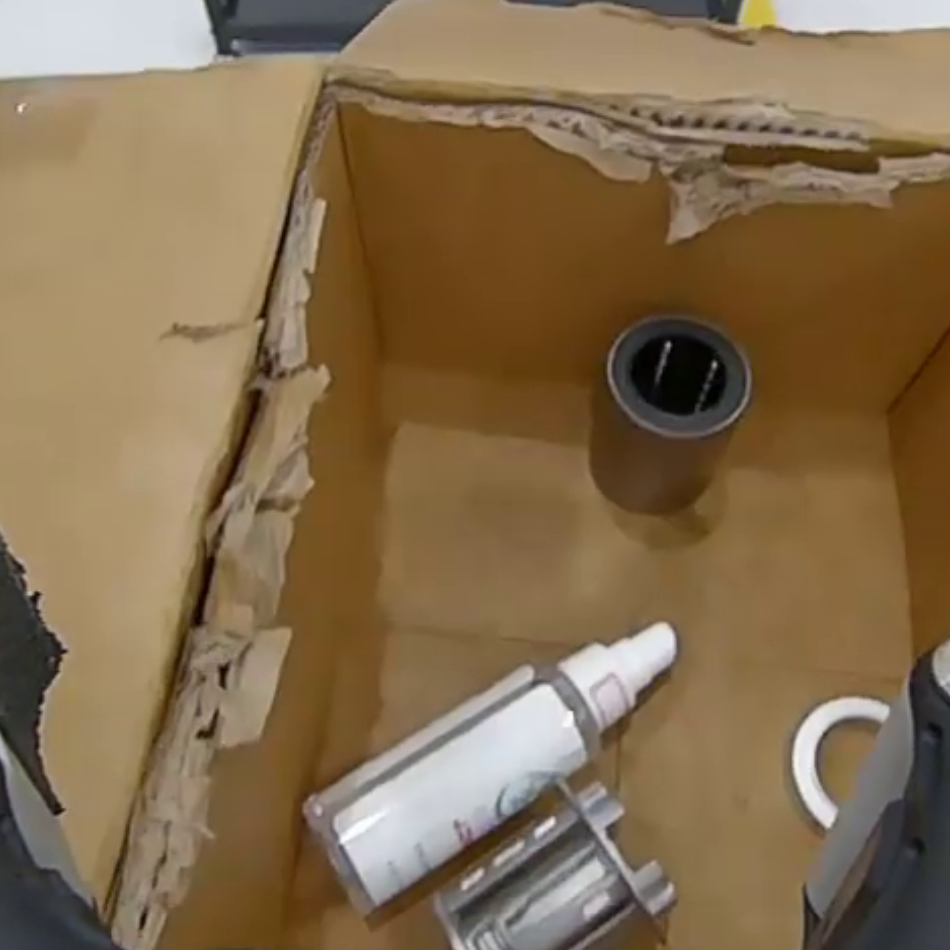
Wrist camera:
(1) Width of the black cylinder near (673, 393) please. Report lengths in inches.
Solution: about 1.9 in
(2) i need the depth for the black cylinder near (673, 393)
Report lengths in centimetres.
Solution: about 36.6 cm
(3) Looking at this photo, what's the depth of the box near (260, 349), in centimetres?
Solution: about 25.4 cm
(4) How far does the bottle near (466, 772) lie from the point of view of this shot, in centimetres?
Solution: about 30.9 cm
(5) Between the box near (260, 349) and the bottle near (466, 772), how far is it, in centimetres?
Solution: about 15.0 cm
